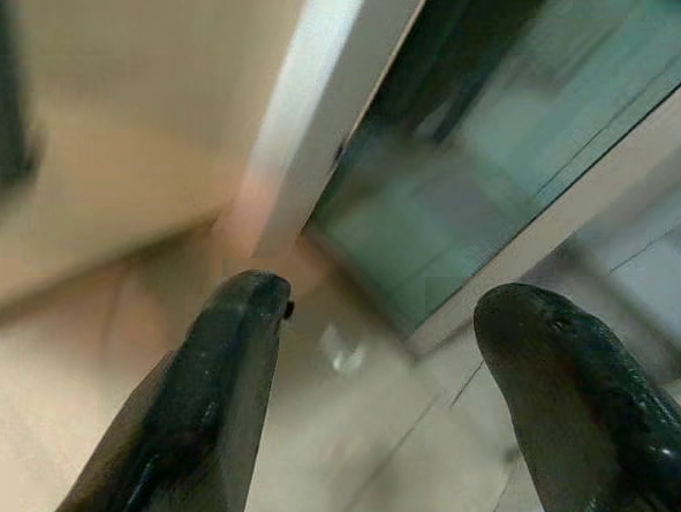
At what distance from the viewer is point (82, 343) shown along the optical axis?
0.821 metres

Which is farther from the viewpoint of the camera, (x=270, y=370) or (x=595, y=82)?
(x=595, y=82)

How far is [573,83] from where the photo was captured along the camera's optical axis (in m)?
0.892

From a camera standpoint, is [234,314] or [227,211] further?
[227,211]

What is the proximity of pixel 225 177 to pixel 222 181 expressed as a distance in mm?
11

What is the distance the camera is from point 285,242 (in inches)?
39.54

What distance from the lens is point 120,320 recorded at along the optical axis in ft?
2.773

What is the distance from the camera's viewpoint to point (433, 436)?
886 millimetres

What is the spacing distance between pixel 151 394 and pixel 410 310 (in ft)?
3.432

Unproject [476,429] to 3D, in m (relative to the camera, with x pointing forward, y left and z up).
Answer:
(0.921, -0.269, -0.343)

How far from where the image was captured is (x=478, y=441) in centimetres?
91.1

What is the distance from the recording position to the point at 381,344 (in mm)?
948

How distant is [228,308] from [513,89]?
39.59 inches

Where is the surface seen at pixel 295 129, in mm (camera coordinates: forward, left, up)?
(757, 72, 203)

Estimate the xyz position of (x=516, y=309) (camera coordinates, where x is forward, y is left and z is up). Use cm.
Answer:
(8.6, -3.3, -1.0)

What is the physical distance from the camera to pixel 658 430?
0.060 metres

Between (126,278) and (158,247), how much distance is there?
81 mm

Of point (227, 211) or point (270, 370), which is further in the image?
point (227, 211)

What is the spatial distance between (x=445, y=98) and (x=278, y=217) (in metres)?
0.445

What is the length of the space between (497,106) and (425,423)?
0.665 metres

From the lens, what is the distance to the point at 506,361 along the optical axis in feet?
0.301
